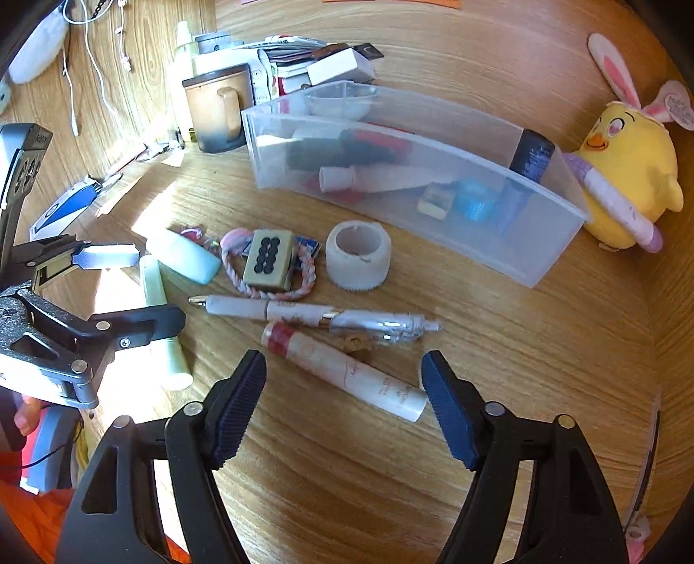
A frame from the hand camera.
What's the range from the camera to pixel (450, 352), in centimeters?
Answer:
The depth is 13.4 centimeters.
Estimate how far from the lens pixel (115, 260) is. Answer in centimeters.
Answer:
It's 15.3 centimeters away.
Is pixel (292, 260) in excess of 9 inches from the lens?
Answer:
No
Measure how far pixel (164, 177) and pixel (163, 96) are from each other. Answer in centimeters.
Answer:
Best guess: 24.2 centimeters.
